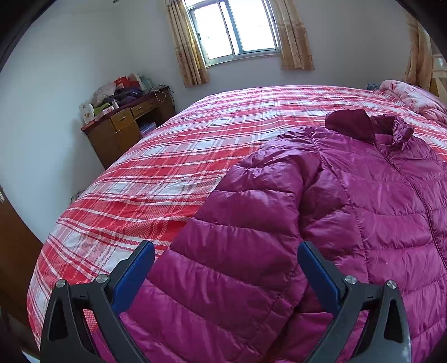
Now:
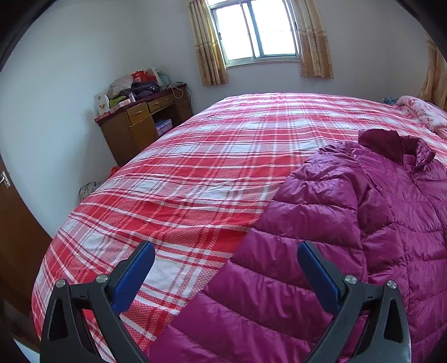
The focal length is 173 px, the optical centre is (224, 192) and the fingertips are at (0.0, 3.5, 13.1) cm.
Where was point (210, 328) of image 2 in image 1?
[144, 308]
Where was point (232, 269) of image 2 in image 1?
[168, 256]
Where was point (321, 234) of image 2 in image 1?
[248, 220]
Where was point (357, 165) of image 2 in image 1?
[313, 147]
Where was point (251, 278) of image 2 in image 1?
[183, 263]
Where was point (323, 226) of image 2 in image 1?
[251, 211]
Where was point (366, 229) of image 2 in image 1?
[314, 214]
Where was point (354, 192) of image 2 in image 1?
[298, 175]
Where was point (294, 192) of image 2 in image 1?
[235, 180]
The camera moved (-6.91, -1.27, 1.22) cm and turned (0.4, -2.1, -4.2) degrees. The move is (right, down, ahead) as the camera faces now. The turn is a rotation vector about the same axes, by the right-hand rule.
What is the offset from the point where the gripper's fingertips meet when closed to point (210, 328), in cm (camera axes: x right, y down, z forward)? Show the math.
In image 1: (144, 308)
Lens distortion: too large to triangulate
Depth by eye ≈ 11.9 cm
Right of the camera ≈ -1.3 cm
Down from the camera ≈ 12.3 cm
Offset = (right, down, depth) - fingertips = (-1.3, 12.3, 11.9) - (0.0, 3.5, 13.1) = (-1.3, 8.8, -1.2) cm
If I closed now, would that point be between the fingertips? no
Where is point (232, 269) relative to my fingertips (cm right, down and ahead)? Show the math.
In image 1: (168, 256)
Lens distortion: too large to triangulate
Depth by eye ≈ 16.7 cm
Right of the camera ≈ 0.8 cm
Down from the camera ≈ 8.1 cm
Offset = (right, down, depth) - fingertips = (0.8, 8.1, 16.7) - (0.0, 3.5, 13.1) = (0.8, 4.6, 3.6) cm
If I closed now, would that point be between the fingertips? no
